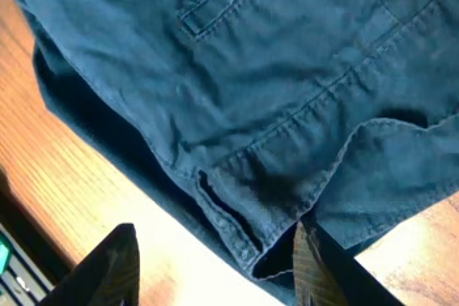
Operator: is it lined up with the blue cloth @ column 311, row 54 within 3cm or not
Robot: Nope.
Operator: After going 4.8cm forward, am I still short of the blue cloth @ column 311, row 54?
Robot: Yep.
